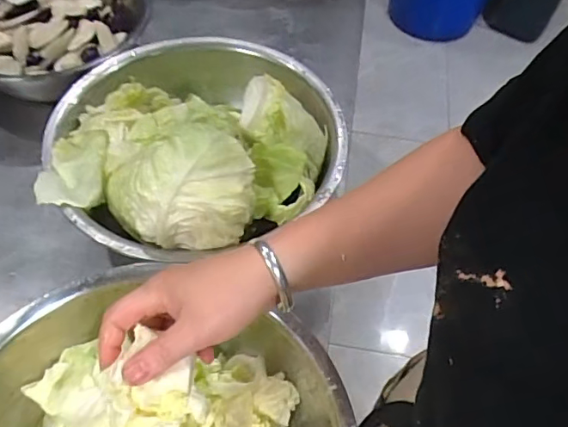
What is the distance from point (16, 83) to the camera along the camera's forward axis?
704mm

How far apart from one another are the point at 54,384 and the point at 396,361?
3.532ft

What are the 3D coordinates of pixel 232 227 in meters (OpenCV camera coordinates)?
(-0.050, 0.014, 0.508)

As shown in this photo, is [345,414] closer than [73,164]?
Yes

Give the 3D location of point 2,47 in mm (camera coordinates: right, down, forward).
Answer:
(-409, -240, 754)

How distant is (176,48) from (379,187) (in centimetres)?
44.1

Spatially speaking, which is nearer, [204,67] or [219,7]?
[204,67]

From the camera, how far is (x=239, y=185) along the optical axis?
0.51 metres

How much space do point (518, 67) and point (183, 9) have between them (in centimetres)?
207.5

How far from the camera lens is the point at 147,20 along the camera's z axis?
91.7cm

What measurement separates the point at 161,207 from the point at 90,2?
0.55m

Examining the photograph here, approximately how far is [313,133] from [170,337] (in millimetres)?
318

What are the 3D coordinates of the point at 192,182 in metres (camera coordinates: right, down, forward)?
(-0.086, -0.029, 0.485)

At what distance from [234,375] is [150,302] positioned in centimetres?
17.2

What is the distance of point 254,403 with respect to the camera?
1.565 feet

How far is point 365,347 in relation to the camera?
1.42 metres

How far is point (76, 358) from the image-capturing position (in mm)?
509

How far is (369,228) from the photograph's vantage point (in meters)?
0.37

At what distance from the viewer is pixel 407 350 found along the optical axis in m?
1.41

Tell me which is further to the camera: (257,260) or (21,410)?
(21,410)

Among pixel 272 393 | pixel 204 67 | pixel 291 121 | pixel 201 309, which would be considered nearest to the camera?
pixel 201 309

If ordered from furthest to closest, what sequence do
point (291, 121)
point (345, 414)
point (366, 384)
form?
point (366, 384) > point (291, 121) > point (345, 414)

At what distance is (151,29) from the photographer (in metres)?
0.94
